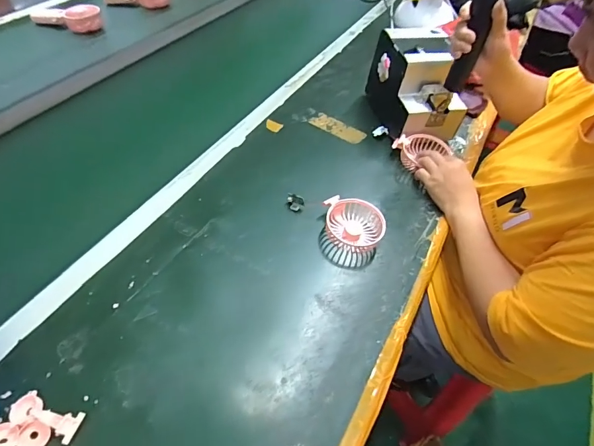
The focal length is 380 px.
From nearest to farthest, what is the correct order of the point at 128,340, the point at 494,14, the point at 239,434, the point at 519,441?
the point at 239,434 → the point at 128,340 → the point at 494,14 → the point at 519,441

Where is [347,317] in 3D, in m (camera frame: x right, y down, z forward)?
(0.067, 0.125, 0.502)

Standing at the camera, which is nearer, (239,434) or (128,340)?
(239,434)

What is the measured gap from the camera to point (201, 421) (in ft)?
1.388

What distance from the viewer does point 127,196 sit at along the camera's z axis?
0.795 meters

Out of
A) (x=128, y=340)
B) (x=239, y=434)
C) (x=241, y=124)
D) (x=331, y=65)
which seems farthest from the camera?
(x=331, y=65)

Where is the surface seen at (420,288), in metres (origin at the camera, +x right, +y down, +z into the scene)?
(0.178, 0.094, 0.547)

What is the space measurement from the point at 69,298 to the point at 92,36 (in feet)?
2.621

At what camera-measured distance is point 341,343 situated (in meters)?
0.479

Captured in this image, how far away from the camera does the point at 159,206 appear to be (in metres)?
0.592

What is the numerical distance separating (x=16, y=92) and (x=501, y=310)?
1024mm

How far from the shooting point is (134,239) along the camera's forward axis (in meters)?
0.556

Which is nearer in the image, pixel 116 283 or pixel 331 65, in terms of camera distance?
pixel 116 283

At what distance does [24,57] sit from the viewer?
35.11 inches

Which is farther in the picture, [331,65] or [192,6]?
[192,6]

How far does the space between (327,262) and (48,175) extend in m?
0.588

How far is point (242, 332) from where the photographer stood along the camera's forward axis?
0.489 metres

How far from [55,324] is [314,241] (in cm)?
35.9

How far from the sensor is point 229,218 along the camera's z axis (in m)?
0.589

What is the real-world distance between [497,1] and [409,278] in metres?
0.419

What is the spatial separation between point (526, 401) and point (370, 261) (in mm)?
802

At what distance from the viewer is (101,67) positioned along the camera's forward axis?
838 mm

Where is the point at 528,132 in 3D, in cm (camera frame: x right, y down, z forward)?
(37.8, -14.9, 62.2)
